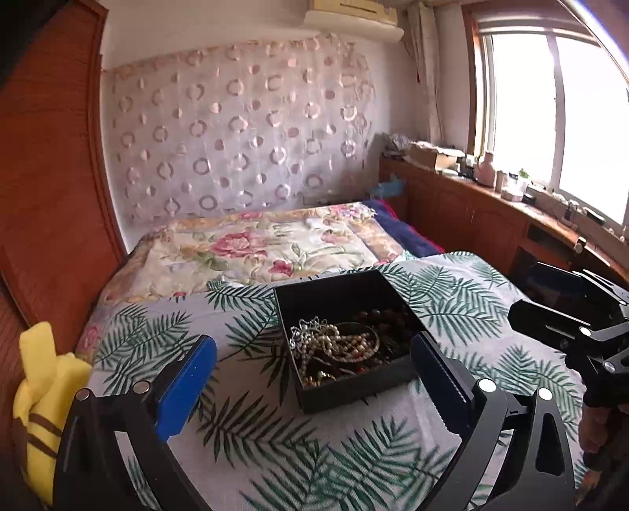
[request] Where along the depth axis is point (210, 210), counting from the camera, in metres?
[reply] 1.900 metres
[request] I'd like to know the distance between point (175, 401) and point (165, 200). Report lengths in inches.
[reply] 84.2 inches
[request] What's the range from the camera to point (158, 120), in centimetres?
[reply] 135.4 centimetres
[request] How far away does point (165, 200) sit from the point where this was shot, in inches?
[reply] 67.6 inches
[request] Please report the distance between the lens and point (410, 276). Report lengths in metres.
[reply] 0.372 metres
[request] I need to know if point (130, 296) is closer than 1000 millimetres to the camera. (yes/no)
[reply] yes
